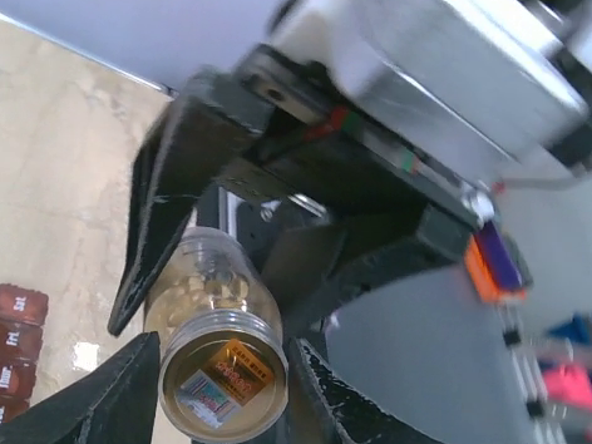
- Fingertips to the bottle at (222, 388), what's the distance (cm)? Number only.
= 1.2
